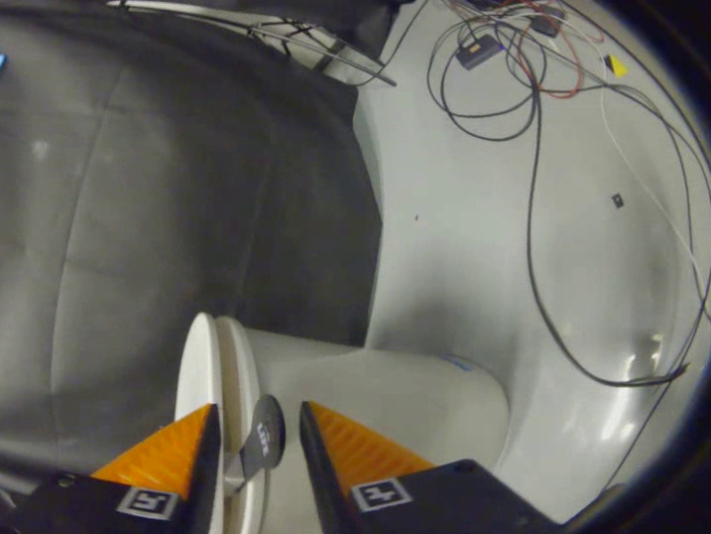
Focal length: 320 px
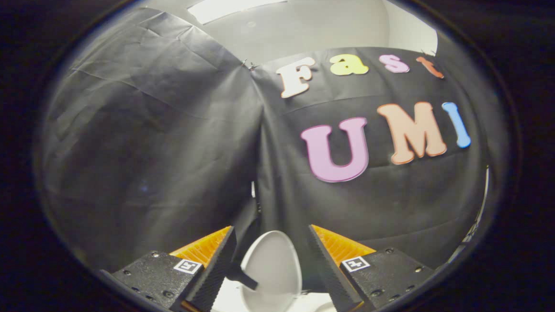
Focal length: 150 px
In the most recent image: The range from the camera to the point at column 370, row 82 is 670 millimetres.
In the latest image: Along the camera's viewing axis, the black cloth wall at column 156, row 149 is 336 millimetres out.
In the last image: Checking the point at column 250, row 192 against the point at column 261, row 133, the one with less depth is the point at column 250, row 192.
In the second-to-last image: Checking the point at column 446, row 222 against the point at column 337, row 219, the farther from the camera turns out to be the point at column 337, row 219.
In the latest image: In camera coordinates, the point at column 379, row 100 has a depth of 620 millimetres.
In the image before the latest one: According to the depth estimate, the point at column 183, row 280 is 453 millimetres from the camera.
